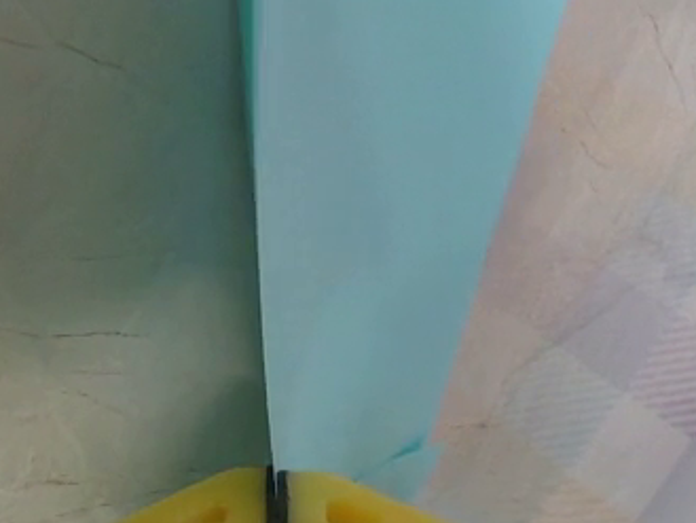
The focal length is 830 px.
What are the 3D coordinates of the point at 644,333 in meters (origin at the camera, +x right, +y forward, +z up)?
(0.122, 0.360, -0.029)

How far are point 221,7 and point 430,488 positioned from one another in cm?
19.0

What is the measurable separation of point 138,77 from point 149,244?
0.025 metres

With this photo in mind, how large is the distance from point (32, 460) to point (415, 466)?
0.452 ft

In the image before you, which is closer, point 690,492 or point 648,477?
point 648,477

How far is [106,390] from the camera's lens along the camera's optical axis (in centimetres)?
11.9

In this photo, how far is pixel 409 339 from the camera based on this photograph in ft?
0.609

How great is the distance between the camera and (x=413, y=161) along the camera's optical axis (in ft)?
0.479

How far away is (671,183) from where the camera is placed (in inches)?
10.86

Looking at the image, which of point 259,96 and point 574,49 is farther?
point 574,49

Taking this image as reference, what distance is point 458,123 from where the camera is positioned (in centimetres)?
15.0

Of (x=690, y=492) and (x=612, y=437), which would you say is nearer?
(x=612, y=437)

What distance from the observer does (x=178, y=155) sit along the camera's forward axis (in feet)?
0.345

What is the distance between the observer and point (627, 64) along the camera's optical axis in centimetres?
19.9

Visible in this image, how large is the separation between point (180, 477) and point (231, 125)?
0.069m

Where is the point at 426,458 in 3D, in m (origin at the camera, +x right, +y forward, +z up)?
(0.021, 0.238, -0.054)

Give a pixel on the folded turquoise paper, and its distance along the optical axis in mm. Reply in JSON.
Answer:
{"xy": [379, 138], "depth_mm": 135}

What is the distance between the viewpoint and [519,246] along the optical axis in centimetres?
20.8
